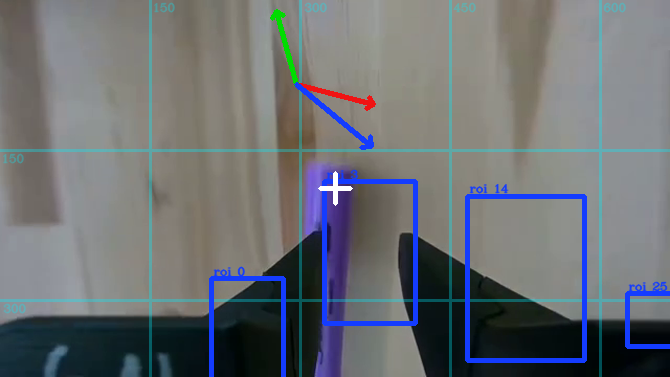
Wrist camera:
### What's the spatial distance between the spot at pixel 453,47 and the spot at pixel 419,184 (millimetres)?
59 mm

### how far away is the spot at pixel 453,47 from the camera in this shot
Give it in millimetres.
141 mm

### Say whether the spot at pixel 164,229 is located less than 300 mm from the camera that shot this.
Yes

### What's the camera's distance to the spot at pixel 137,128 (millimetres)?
134 mm

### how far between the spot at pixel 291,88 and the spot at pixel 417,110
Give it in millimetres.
53 mm

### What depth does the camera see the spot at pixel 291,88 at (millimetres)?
138 mm

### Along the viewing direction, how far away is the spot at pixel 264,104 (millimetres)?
137 mm

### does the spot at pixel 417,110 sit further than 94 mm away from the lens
Yes

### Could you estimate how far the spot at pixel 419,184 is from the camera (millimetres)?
146 mm

